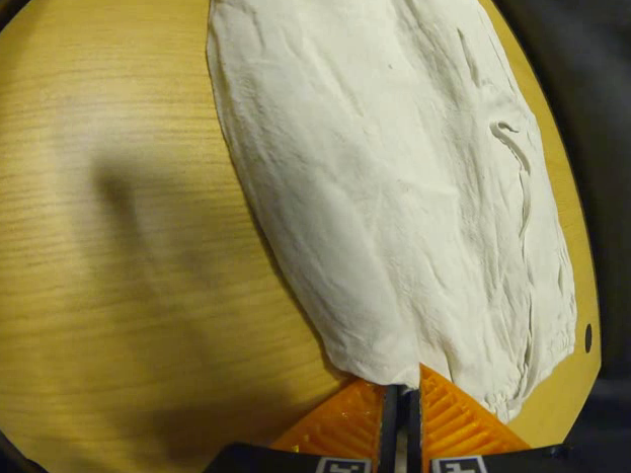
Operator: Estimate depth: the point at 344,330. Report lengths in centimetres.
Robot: About 12.2 cm.
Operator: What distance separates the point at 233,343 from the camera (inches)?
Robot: About 4.4 in.
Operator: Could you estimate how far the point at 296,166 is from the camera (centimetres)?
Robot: About 12.0 cm.
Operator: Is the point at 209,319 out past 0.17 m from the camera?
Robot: Nope.
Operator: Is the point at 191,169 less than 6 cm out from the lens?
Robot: Nope.
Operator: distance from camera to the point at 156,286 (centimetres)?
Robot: About 10.1 cm.
